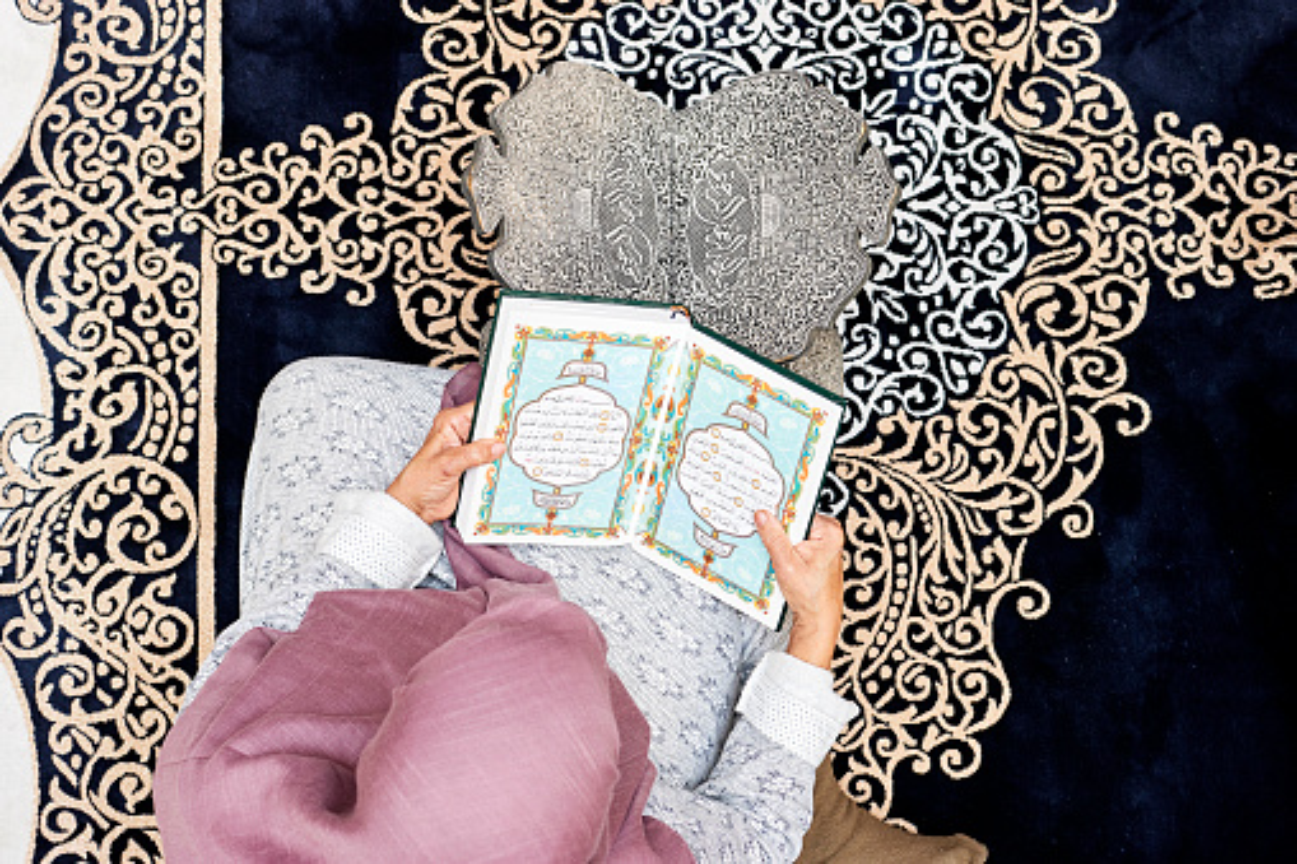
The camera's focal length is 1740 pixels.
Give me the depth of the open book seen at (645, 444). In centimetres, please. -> 156.7
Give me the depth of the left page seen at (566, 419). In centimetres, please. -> 153.9
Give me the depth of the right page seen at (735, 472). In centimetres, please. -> 156.6
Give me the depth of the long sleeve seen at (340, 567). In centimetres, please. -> 145.8
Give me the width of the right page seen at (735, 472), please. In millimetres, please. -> 147
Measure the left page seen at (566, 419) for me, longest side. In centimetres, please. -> 22.6
